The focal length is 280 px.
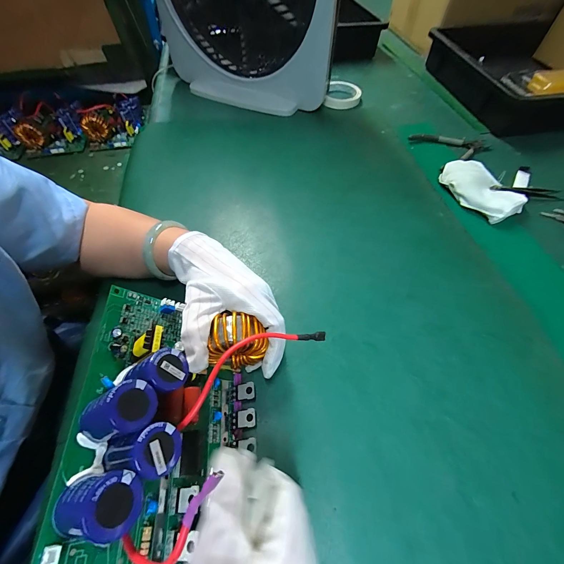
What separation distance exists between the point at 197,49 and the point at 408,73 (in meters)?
0.499

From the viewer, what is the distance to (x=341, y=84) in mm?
630

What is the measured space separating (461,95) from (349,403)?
2.344 feet

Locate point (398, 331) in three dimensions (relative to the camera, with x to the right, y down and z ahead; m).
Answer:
(0.136, 0.058, 0.333)

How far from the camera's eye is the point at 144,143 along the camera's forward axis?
532 mm

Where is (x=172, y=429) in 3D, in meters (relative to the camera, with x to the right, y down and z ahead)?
(-0.070, 0.094, 0.181)

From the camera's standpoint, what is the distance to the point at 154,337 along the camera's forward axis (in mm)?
220

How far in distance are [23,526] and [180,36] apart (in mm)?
775

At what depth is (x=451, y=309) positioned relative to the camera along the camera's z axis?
348mm

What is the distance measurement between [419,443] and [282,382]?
0.141 metres

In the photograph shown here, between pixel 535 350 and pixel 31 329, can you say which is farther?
pixel 535 350

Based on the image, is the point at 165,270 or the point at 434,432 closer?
the point at 434,432

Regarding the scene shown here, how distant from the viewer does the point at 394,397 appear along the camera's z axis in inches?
11.49

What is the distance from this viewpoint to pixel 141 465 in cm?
16.4

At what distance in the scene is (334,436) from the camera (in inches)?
10.65

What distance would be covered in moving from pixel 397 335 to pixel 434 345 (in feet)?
0.129

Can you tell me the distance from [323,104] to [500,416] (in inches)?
24.23

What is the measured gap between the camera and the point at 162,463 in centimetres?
16.8

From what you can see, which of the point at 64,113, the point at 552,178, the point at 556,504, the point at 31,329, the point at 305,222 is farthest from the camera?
the point at 64,113

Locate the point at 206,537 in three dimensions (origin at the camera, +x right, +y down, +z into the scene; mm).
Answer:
(-43, 145, 160)

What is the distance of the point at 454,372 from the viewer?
0.994 ft

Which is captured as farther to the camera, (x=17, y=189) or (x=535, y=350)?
(x=535, y=350)

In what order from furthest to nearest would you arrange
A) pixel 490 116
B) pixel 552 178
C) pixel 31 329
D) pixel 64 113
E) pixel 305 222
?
1. pixel 64 113
2. pixel 490 116
3. pixel 552 178
4. pixel 305 222
5. pixel 31 329
